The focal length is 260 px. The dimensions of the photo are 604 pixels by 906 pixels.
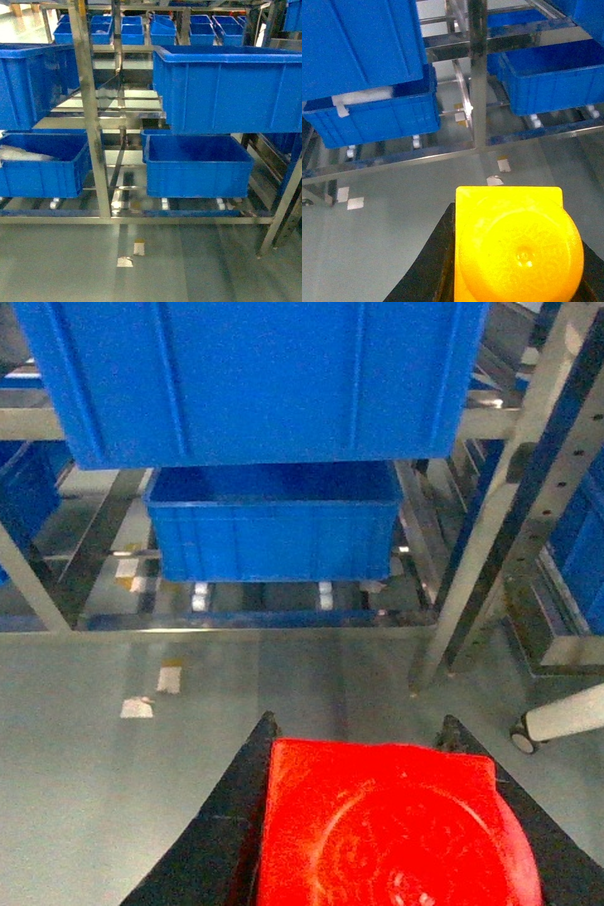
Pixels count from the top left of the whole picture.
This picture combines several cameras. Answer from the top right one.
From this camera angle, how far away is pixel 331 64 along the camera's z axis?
0.38 meters

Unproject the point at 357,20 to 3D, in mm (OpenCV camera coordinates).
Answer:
(-123, -171, 344)

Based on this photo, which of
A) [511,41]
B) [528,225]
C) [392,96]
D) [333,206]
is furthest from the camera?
[333,206]

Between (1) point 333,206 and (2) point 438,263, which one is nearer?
(2) point 438,263

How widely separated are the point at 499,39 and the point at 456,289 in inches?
21.75

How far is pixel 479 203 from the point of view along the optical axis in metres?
0.07

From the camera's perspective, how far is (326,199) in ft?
3.56

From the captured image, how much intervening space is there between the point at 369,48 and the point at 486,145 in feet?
1.87

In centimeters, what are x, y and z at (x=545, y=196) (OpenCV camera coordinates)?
(2.6, 1.3, 7.0)

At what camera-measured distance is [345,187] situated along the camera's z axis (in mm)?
1172

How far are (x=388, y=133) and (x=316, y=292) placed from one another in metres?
0.62

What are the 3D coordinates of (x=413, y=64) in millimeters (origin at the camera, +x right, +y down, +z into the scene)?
(-61, -134, 403)

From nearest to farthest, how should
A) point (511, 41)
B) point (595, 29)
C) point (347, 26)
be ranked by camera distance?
point (347, 26) < point (595, 29) < point (511, 41)

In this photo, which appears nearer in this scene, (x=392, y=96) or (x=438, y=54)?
(x=438, y=54)

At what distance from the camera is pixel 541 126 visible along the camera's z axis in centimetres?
90.4

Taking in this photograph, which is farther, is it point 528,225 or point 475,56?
point 475,56

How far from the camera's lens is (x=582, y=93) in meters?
0.89

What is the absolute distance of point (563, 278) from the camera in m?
0.06

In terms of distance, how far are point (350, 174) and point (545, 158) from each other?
814 mm

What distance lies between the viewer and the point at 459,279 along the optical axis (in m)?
0.07

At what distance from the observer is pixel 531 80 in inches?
32.30

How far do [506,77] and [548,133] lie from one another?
0.26 metres
